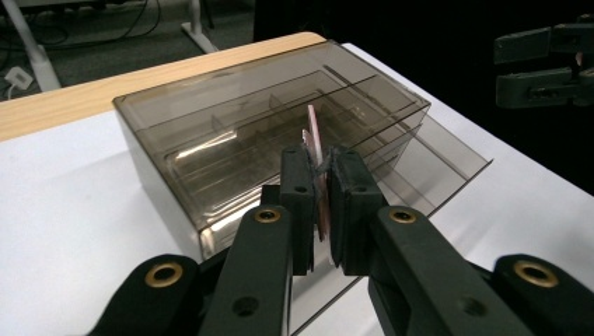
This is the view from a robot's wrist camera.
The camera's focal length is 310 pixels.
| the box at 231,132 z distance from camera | 262 mm |
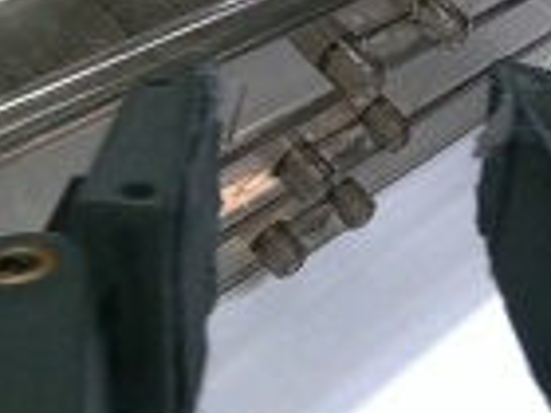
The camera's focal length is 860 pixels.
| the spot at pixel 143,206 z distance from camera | 77 mm |
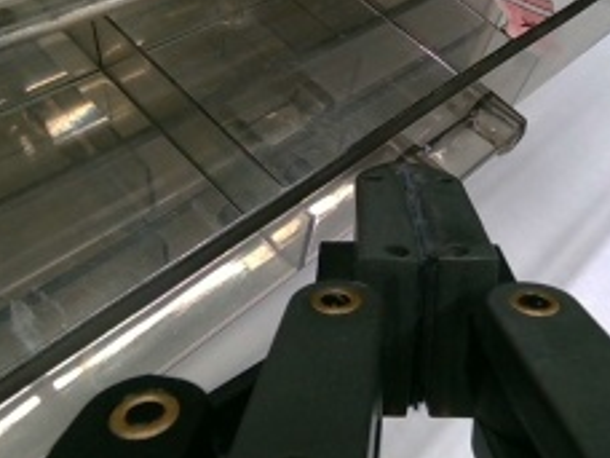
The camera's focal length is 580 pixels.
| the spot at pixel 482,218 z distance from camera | 216 mm |
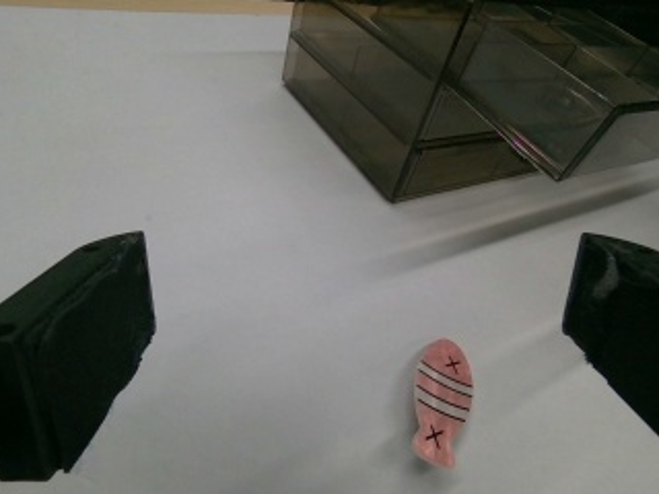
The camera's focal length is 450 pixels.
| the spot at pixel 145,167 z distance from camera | 219 mm |
